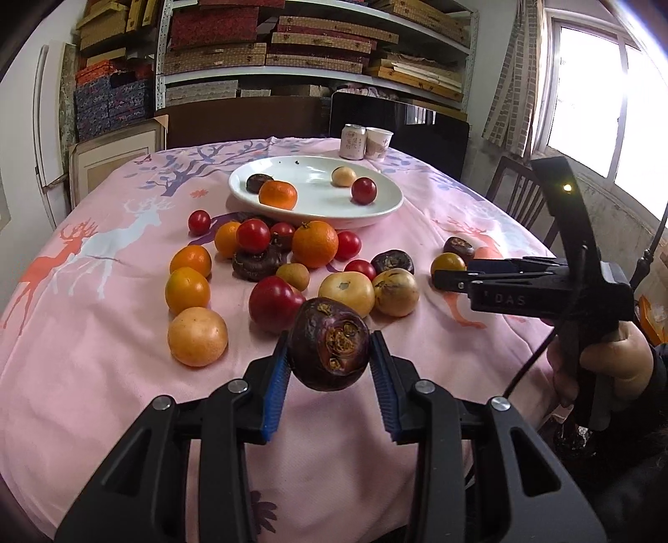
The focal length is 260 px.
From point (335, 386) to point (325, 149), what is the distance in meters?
0.691

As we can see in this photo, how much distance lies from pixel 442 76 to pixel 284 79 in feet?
3.323

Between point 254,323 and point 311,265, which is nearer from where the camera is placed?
point 254,323

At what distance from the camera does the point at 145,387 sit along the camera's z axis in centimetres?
12.7

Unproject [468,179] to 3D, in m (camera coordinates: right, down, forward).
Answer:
(1.001, -0.693, 1.582)

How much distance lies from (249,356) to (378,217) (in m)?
0.210

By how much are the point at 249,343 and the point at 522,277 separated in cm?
19.8

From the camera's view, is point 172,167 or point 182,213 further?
point 172,167

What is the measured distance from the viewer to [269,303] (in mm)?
168

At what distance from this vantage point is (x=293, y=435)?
0.120 meters

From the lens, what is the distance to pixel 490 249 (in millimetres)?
310

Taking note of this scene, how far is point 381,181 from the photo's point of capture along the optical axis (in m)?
0.413

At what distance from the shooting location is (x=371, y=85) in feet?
4.023

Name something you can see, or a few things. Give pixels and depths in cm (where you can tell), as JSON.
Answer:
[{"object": "white oval plate", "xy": [387, 209]}, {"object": "dark purple wrinkled round fruit", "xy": [330, 349], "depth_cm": 10.3}]

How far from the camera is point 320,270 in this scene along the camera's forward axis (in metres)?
0.252

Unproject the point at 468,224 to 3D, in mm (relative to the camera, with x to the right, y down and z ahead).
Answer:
(240, -88, 396)

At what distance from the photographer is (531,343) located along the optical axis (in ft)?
0.597
